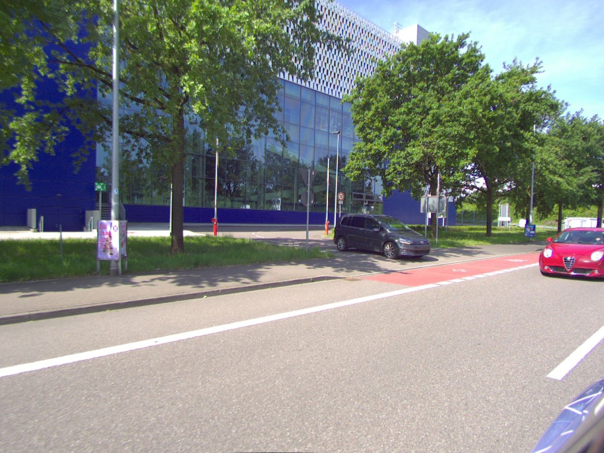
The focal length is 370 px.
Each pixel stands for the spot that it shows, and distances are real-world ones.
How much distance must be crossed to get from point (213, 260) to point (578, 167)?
47.9 metres

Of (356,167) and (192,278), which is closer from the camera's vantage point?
(192,278)

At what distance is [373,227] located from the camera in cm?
1623

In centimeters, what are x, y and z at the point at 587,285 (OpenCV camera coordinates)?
(695, 138, 970)

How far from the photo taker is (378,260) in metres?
13.9

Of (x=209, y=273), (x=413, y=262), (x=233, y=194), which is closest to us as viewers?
(x=209, y=273)

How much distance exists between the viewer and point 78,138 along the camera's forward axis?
2338cm

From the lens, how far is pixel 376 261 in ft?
44.7

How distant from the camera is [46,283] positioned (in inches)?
284

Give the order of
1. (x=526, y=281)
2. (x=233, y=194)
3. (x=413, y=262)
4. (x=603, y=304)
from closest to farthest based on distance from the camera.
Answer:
(x=603, y=304) < (x=526, y=281) < (x=413, y=262) < (x=233, y=194)

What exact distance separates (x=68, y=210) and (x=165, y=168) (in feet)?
40.9

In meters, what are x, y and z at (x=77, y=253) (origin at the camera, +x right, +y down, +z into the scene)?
(-8.20, 0.95, 13.17)

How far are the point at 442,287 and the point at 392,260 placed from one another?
4.95 meters

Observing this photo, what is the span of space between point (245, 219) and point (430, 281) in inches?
1292

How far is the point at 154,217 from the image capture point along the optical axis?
34.0m

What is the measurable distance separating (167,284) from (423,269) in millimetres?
8151

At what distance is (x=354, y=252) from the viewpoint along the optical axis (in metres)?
16.1

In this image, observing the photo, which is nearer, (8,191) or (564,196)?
(8,191)

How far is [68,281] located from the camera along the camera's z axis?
7.43 metres

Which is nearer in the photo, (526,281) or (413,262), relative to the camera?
(526,281)

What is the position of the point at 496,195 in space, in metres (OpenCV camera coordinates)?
(19.58, -3.00, 39.31)

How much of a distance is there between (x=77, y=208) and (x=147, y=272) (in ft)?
60.2

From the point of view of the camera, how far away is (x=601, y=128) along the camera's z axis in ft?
142
